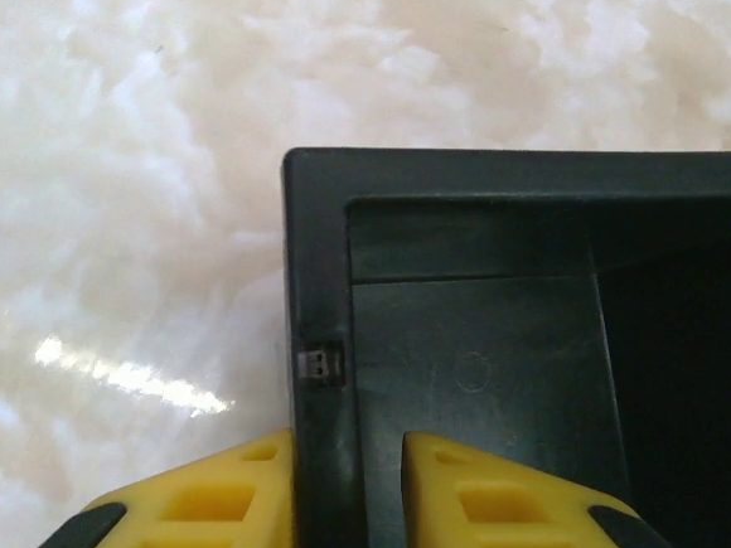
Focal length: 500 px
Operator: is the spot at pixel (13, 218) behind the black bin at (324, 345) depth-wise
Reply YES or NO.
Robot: YES
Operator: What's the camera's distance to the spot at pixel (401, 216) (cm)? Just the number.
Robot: 8.9
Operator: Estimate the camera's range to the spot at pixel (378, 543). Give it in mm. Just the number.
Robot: 140
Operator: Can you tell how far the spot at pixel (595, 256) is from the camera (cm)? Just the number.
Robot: 13.7
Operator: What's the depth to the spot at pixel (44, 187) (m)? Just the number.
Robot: 0.147
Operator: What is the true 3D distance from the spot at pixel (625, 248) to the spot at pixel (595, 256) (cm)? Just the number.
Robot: 0.9
